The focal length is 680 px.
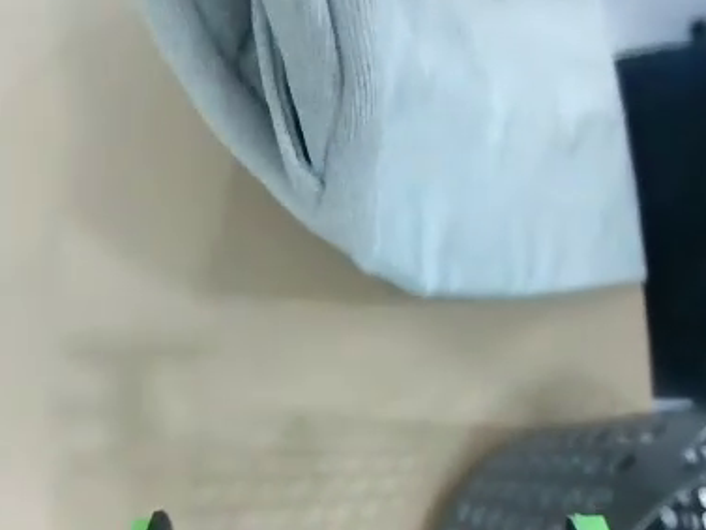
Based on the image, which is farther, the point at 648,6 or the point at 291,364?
the point at 648,6

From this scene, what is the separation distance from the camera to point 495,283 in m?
0.476

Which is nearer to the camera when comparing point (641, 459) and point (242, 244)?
point (641, 459)

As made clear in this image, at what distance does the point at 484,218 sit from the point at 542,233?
51mm

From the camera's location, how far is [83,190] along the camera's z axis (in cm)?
39.0

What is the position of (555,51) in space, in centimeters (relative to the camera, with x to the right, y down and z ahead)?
(16.5, -18.0, 52.8)

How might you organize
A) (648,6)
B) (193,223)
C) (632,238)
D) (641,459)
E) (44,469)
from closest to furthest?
1. (641,459)
2. (44,469)
3. (193,223)
4. (632,238)
5. (648,6)

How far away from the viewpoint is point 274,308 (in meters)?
0.420

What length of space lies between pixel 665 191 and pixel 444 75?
0.213 meters

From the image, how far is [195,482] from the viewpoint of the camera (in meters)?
0.388

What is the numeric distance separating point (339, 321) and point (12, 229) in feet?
0.702

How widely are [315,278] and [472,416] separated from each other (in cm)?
14.6

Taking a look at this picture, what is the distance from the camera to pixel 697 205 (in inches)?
19.61

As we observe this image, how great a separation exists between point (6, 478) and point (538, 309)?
1.247 ft

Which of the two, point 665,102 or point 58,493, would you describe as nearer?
point 58,493

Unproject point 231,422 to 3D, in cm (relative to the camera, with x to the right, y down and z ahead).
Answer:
(-7.5, 9.5, 40.1)

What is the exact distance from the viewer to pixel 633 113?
566mm

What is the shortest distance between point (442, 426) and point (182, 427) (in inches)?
6.88

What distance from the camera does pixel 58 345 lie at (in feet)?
1.221

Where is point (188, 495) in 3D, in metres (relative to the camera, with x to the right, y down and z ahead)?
(-0.101, 0.137, 0.385)

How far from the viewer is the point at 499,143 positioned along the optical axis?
0.494m

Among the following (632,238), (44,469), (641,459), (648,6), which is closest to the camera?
(641,459)

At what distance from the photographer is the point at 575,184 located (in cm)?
51.4
